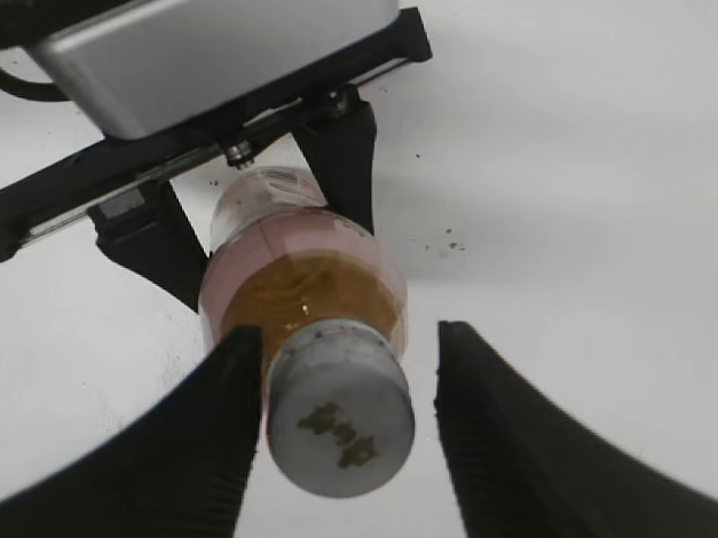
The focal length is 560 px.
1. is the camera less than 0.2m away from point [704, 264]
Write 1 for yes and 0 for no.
0
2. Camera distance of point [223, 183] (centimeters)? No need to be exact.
It's 31cm away.
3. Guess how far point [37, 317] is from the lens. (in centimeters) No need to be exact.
About 31cm.
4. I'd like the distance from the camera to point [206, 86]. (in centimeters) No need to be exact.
Point [206, 86] sits about 11cm away.
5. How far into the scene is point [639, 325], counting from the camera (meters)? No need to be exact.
Depth: 0.38m.
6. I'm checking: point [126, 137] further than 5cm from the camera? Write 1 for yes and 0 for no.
1
